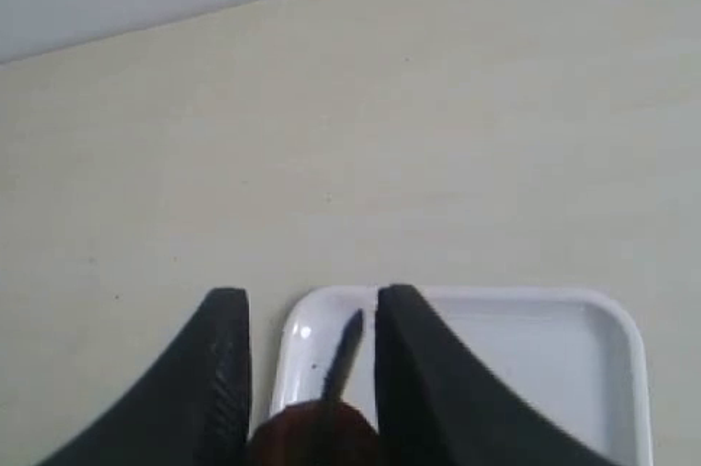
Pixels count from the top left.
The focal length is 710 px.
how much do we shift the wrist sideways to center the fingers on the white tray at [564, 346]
13.1 cm right or so.
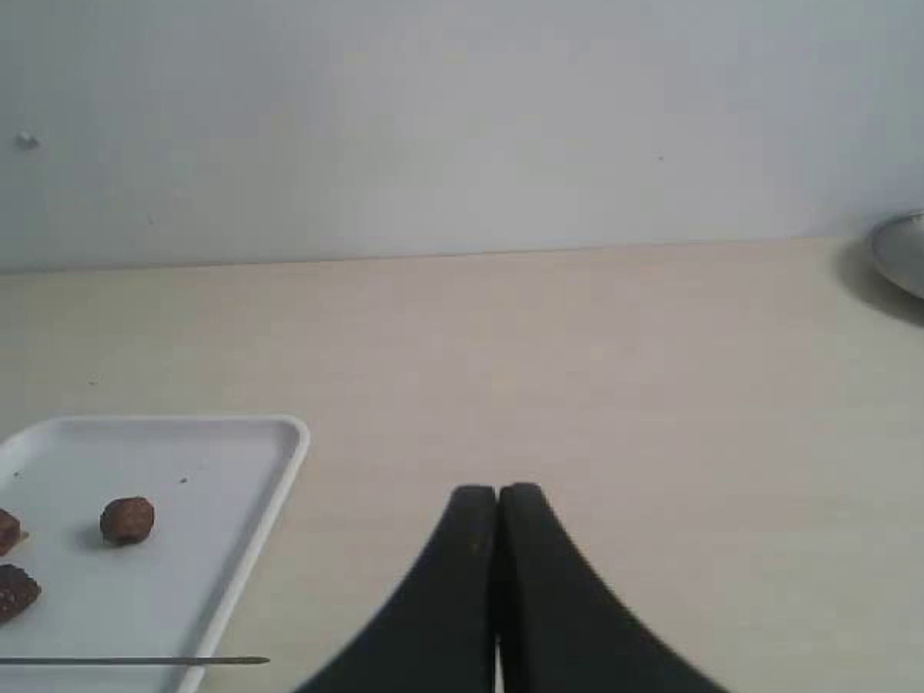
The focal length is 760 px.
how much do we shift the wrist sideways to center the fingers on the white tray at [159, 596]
15.7 cm left or so.
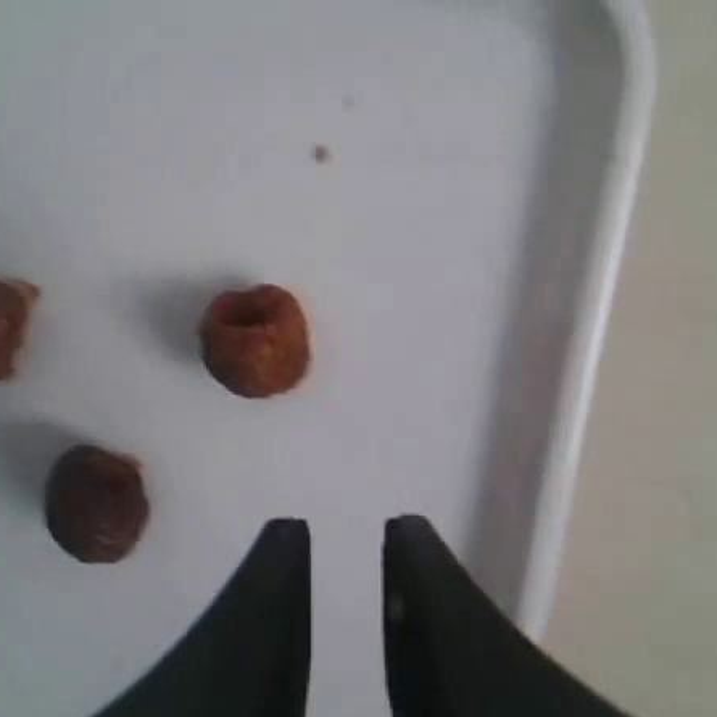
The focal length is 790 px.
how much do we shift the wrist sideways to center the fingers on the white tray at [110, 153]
5.5 cm left or so.
